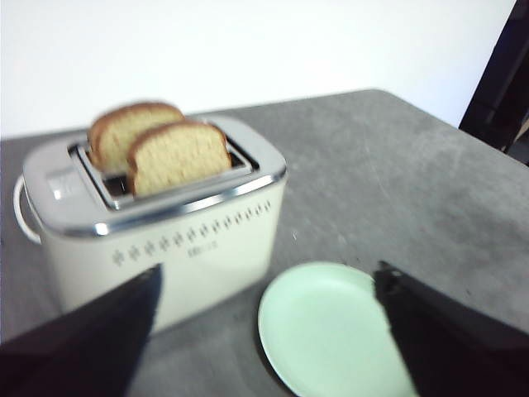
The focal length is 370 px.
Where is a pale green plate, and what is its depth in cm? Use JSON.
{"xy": [327, 342], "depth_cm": 44.7}
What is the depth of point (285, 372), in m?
0.406
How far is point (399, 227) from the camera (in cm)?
64.8
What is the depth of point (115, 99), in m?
0.763
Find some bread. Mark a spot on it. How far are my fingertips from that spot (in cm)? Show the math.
Where the fingertips would meet: pixel (270, 274), depth: about 13.3 cm
Bread: pixel (177, 153), depth: about 35.2 cm
Ahead = object depth - fingertip depth = 35.2 - 13.3 = 21.9 cm
Right of the fingertips: about -8.8 cm
Down from the fingertips: about -7.0 cm
Distance = sqrt(ahead^2 + right^2 + down^2) = sqrt(21.9^2 + (-8.8)^2 + (-7.0)^2) = 24.6 cm
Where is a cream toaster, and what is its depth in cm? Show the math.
Position in the image: (208, 229)
Opposite edges: (42, 244), (279, 209)
Apparent size = sqrt((279 - 42)^2 + (244 - 209)^2) = 240 px
Actual size: about 22.9 cm
Depth = focal length * actual size / apparent size = 370 * 22.9 / 240 = 35.3 cm
